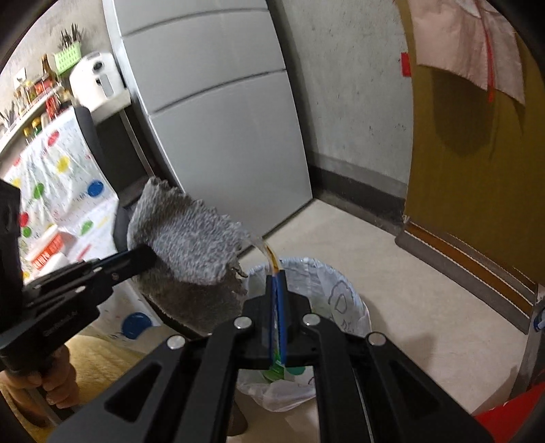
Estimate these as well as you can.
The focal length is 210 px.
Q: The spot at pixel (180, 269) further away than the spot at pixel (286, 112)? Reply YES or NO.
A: NO
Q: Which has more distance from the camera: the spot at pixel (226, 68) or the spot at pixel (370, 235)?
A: spot at pixel (370, 235)
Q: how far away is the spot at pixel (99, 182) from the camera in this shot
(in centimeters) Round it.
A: 41
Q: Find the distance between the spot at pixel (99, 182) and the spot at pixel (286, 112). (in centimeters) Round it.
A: 65
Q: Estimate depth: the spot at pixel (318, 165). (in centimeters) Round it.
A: 93
